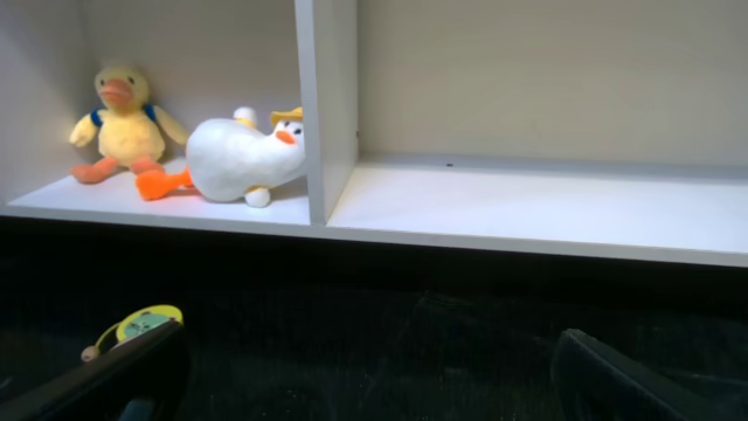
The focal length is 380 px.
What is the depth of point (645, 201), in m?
0.370
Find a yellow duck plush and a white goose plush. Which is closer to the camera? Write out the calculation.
Yellow duck plush: at (120, 126), depth ≈ 41.2 cm
White goose plush: at (240, 158), depth ≈ 33.3 cm
Depths: 33.3 < 41.2
Closer: white goose plush
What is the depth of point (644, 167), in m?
0.446
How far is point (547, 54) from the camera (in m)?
0.420
